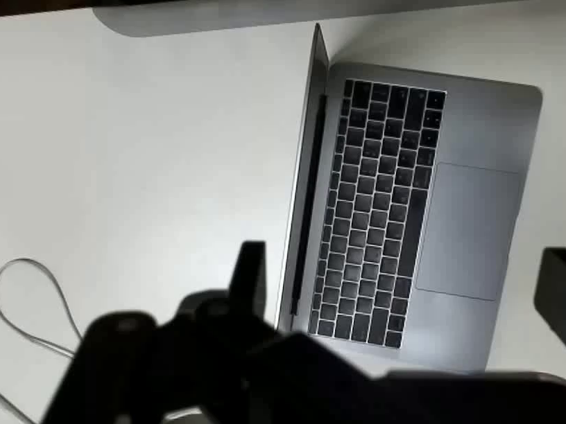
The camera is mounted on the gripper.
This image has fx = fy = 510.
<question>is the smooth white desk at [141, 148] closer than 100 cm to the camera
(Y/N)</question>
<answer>Y</answer>
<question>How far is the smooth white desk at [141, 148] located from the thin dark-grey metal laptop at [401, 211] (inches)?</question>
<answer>11.3 in</answer>
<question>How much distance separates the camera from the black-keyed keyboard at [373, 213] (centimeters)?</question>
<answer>53.3 cm</answer>
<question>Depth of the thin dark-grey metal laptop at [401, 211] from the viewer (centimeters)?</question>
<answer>52.9 cm</answer>
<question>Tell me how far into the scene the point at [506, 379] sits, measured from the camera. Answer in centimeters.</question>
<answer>9.6 cm</answer>
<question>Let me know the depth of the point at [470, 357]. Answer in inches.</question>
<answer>21.5 in</answer>
